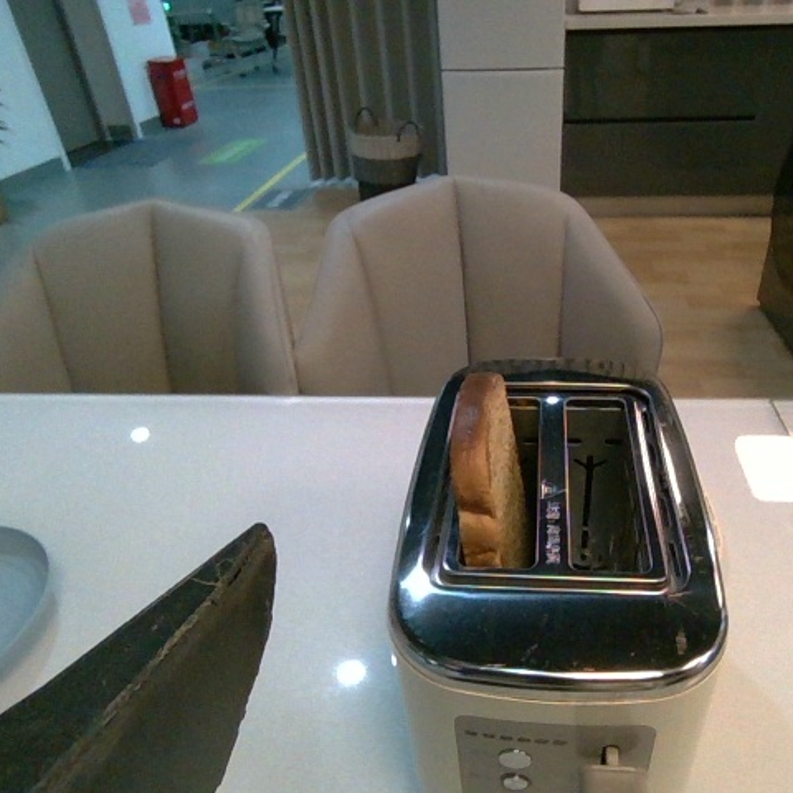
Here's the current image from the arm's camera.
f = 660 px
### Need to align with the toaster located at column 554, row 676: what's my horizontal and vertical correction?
1.7 centimetres to the right, then 15.1 centimetres down

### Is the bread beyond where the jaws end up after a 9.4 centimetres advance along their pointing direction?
yes

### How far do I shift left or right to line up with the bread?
1.1 centimetres to the left

